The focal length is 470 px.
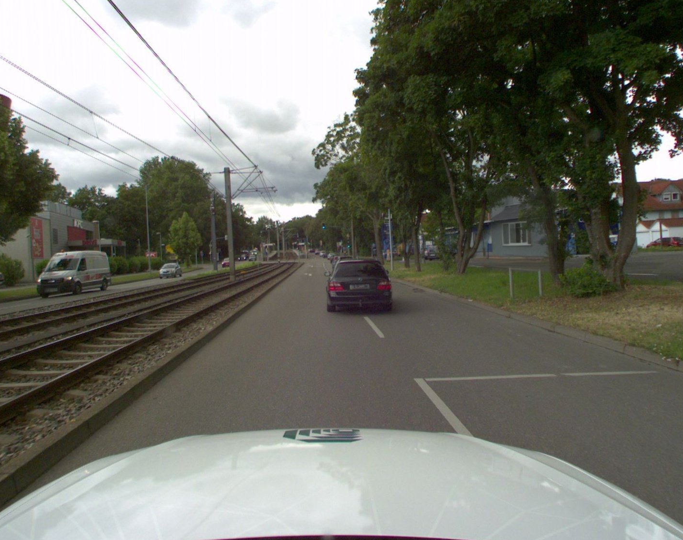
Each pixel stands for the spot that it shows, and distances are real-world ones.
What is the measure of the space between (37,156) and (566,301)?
81.8 feet

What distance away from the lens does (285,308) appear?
13999 mm

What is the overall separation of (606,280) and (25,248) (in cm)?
5002

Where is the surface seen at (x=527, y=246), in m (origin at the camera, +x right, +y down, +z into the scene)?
(4.81, -0.62, 12.50)

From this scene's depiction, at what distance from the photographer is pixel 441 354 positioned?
729 cm

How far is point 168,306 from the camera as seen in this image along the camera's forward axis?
13905mm

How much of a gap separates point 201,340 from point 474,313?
22.9ft

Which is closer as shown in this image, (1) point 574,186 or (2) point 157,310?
(1) point 574,186

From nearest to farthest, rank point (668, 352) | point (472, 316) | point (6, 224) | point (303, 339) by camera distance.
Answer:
point (668, 352) → point (303, 339) → point (472, 316) → point (6, 224)

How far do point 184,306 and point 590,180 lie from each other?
12.0 m

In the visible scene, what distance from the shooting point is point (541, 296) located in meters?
12.1

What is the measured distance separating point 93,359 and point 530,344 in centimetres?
692

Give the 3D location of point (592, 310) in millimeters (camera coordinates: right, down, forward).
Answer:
(5077, 798, 9881)

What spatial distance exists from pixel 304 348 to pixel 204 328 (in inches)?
104

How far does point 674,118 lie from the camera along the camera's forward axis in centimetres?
1231

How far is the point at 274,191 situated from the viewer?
31.5 m

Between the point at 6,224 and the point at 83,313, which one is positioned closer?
the point at 83,313

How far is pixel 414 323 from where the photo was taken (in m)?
10.5

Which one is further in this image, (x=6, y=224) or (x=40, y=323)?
(x=6, y=224)

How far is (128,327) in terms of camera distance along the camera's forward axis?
10379mm

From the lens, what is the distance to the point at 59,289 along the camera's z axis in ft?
81.2

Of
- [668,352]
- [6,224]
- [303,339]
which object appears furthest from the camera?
[6,224]

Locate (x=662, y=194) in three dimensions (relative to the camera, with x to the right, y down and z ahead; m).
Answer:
(46.84, -11.03, 70.91)
